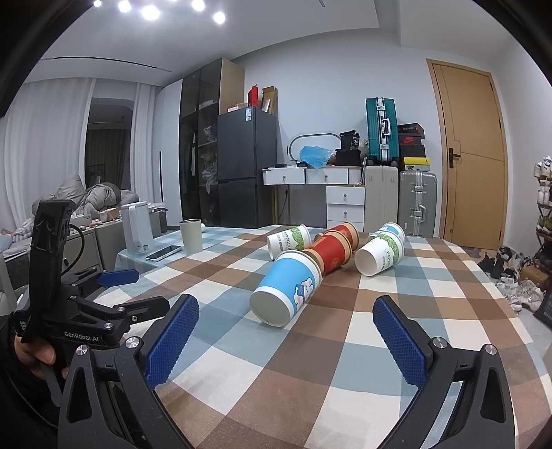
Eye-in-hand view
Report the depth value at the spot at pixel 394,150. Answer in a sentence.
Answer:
Relative to the camera, the spot at pixel 394,150 sits at a depth of 1.61 m.
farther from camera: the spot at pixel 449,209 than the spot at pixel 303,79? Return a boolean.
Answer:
False
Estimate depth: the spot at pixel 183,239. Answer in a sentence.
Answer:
Judging by eye, the spot at pixel 183,239 is 0.73 m from the camera.
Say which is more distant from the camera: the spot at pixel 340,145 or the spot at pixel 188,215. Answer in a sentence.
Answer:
Of the spot at pixel 340,145 and the spot at pixel 188,215, the more distant from the viewpoint is the spot at pixel 188,215.
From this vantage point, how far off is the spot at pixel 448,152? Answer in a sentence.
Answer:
The spot at pixel 448,152 is at a depth of 1.75 m.
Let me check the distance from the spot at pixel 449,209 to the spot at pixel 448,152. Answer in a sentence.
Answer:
The spot at pixel 449,209 and the spot at pixel 448,152 are 0.67 m apart.
